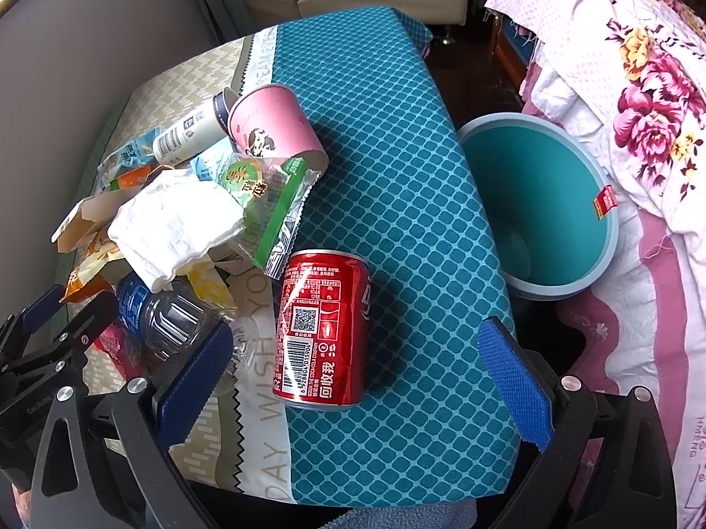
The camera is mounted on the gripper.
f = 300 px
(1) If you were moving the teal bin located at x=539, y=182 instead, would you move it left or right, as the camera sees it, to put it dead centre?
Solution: Left
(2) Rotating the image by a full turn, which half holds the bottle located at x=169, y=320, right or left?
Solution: Left
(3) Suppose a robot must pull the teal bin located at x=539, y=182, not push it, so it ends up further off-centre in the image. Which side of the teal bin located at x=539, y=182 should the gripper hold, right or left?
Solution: Right
